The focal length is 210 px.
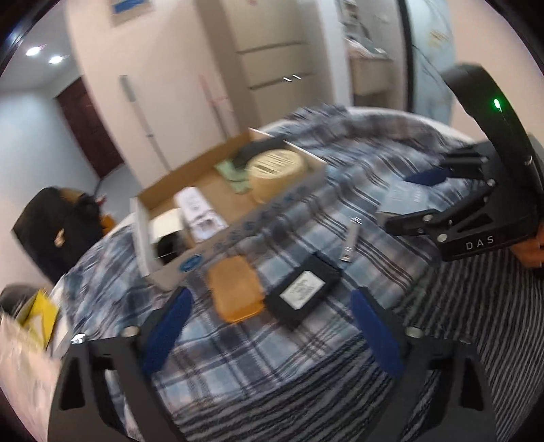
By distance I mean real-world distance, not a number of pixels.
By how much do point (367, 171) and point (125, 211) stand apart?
2361 millimetres

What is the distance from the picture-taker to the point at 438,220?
11.1 cm

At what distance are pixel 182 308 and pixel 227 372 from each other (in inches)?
3.76

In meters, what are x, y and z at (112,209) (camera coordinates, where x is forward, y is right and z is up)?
(2.010, -1.963, 0.245)

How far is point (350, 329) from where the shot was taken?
14.4 cm

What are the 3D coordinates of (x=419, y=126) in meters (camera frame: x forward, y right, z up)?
(0.265, 0.258, 0.180)

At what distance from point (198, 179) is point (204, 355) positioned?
0.911 feet

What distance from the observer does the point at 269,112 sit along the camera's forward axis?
3.977ft

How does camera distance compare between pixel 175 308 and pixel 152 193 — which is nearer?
pixel 175 308

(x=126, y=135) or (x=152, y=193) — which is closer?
(x=152, y=193)

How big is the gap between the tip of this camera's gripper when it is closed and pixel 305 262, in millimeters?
58

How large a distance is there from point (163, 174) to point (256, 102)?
920 millimetres

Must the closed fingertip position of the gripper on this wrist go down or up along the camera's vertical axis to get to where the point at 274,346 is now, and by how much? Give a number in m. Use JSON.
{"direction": "down", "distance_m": 0.061}

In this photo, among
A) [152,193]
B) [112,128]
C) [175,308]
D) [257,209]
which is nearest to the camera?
[175,308]

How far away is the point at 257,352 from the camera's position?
0.498 feet

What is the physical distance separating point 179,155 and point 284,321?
64.88 inches

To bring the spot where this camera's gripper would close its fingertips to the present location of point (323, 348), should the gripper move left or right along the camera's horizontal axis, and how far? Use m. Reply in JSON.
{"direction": "right", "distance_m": 0.040}

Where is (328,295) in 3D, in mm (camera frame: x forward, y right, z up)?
(172, 49, -58)

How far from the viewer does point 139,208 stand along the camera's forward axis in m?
0.28

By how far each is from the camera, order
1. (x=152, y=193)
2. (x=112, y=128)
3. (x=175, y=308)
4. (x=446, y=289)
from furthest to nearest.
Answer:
(x=112, y=128)
(x=152, y=193)
(x=446, y=289)
(x=175, y=308)

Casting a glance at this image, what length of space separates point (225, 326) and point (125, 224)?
0.957 ft

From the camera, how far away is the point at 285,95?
1.18 m

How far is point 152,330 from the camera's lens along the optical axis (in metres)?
0.07

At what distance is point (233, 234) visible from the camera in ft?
0.69

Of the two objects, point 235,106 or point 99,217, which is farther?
point 235,106

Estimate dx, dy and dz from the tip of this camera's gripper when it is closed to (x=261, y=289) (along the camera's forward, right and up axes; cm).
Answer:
(5.8, -0.9, -2.1)

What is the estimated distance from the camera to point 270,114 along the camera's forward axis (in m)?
1.22
